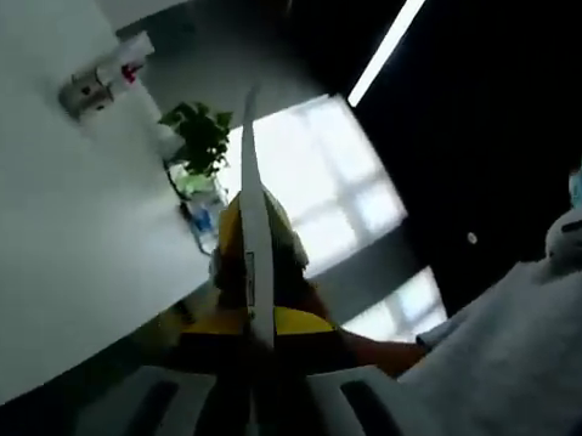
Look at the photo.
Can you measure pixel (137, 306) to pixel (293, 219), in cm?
231.7 cm

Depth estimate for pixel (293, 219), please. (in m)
2.629 m

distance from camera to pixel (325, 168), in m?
2.749 m

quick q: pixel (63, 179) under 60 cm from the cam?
Yes

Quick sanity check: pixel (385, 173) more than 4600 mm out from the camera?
No

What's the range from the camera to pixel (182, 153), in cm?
105.0 cm

